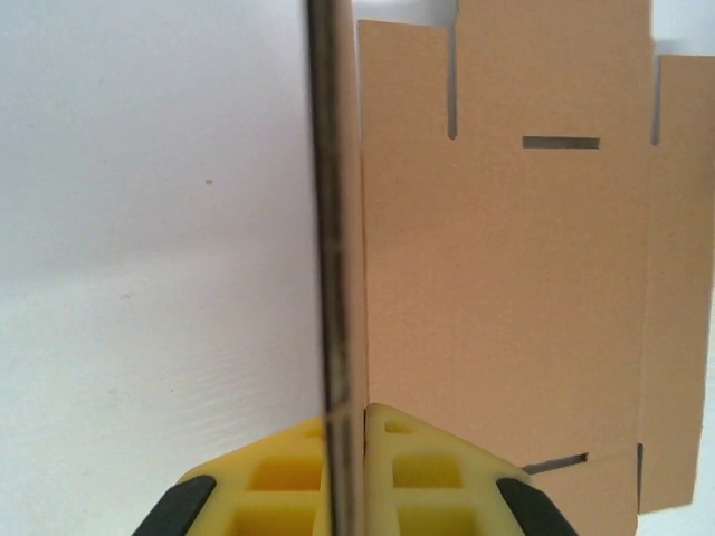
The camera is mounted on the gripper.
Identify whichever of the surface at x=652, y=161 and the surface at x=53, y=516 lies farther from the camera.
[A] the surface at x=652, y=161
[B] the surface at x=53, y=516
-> [A]
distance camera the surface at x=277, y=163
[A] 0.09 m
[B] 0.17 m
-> [B]
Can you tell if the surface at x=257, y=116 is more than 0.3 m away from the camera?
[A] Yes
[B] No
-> [B]
